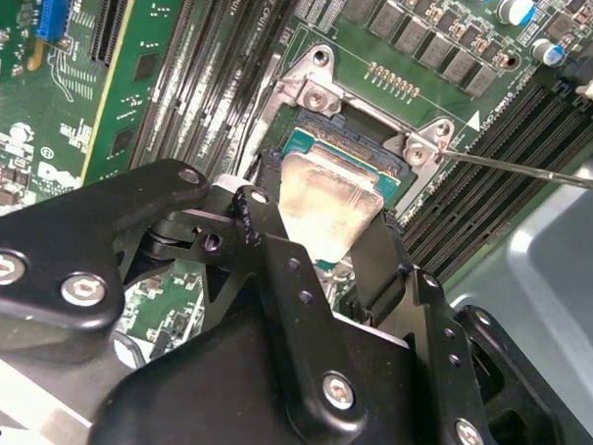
The 3D distance between the thin metal rod seen at (525, 170) and the spot at (576, 266) comes to 6.6 centimeters.
The camera is separated from the spot at (237, 153) by 16.0 centimeters.
When the spot at (97, 355) and the thin metal rod seen at (525, 170) are compared by camera distance, the farther is the thin metal rod seen at (525, 170).
